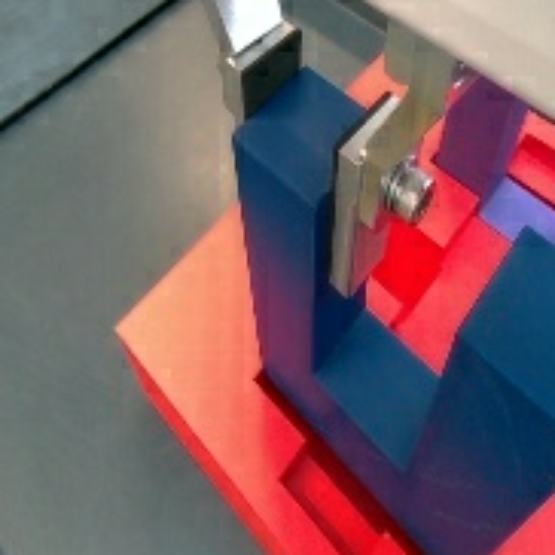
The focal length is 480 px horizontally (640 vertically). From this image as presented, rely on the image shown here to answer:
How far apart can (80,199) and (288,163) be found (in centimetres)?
25.0

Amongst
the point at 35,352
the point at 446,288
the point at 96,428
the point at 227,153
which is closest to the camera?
the point at 446,288

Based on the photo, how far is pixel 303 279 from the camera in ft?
0.482

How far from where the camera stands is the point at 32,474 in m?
0.247

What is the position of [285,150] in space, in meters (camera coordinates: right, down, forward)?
(0.002, -0.026, 0.132)

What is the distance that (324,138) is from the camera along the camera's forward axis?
0.133 metres

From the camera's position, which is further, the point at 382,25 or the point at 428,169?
the point at 382,25

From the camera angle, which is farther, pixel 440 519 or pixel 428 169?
pixel 428 169

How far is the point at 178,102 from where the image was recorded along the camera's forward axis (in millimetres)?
378

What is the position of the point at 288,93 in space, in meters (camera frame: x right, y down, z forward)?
(0.003, -0.040, 0.143)

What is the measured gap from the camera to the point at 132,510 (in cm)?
23.6

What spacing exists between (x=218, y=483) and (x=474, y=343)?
152mm

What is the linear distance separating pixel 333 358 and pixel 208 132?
21.8 centimetres

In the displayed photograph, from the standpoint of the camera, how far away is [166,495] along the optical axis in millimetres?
238

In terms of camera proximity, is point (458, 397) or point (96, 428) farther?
point (96, 428)

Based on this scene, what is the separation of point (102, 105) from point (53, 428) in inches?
8.08

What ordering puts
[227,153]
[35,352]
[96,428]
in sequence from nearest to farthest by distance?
[96,428]
[35,352]
[227,153]

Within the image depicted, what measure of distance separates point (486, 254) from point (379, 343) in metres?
0.091

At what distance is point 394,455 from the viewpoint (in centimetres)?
16.3

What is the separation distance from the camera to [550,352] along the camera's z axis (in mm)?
100

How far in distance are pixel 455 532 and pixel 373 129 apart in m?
0.099

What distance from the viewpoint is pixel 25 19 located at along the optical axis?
38.3 cm

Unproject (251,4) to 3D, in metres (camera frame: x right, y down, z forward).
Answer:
(-0.007, -0.055, 0.133)
